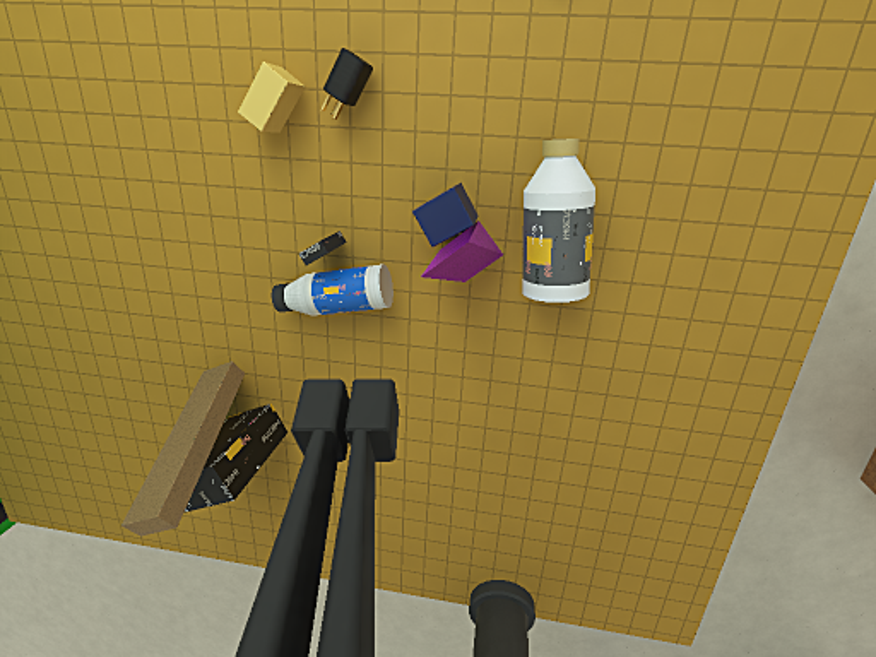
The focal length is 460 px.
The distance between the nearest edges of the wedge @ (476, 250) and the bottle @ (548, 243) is 2.4 centimeters.
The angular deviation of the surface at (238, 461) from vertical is 0 deg.
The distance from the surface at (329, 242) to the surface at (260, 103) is 13.3 centimeters.
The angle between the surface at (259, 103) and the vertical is 90 deg.
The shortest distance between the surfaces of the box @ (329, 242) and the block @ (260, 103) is 10.9 centimeters.
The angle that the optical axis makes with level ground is 66 deg.
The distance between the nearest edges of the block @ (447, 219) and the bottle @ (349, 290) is 6.3 centimeters.
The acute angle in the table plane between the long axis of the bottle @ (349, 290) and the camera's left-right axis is 9 deg.
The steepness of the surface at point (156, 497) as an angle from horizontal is 68 deg.
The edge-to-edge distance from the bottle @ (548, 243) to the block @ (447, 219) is 4.3 centimeters.
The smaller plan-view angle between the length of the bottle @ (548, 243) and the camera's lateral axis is 87 deg.
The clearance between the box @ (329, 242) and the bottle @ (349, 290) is 1.5 centimeters.
